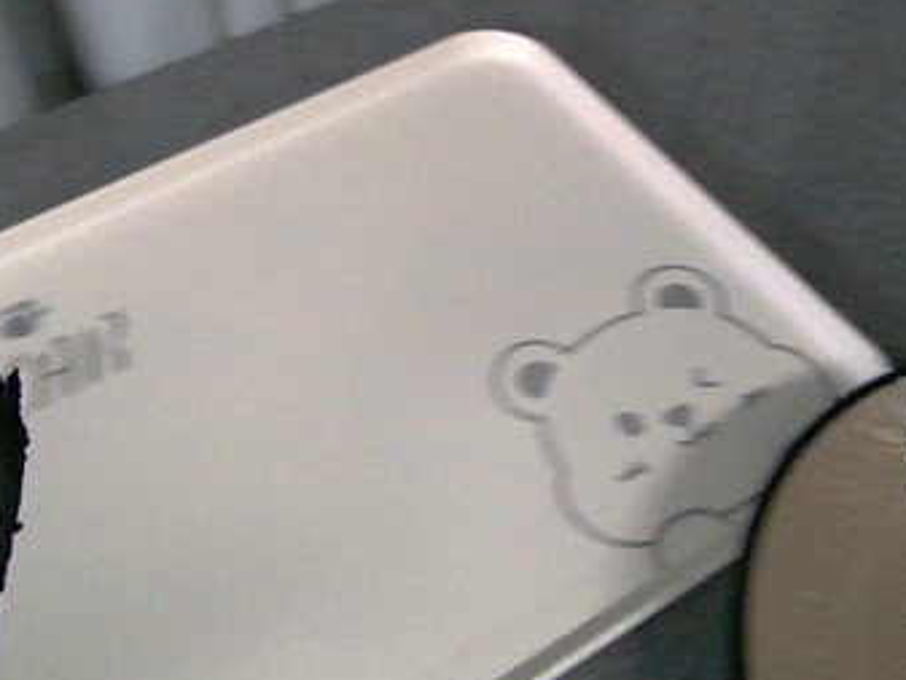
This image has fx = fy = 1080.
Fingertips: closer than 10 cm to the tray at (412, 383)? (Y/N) N
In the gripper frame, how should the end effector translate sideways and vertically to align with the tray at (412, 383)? right by 1.1 cm; down by 19.8 cm
